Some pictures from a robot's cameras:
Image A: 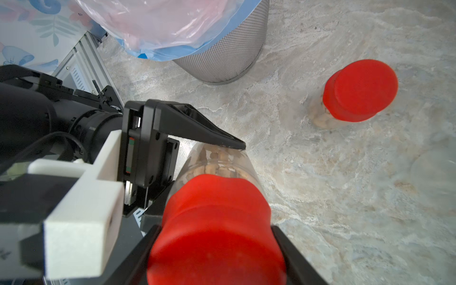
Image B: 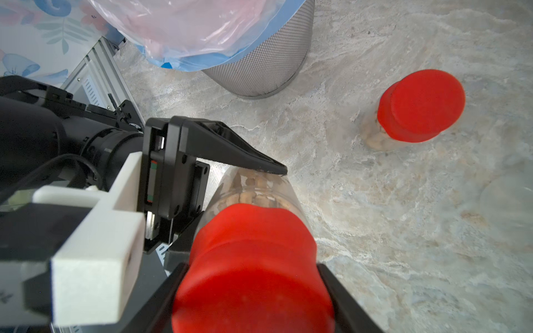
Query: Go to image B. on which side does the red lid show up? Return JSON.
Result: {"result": "right"}
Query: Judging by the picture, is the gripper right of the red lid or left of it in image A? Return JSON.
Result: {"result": "left"}
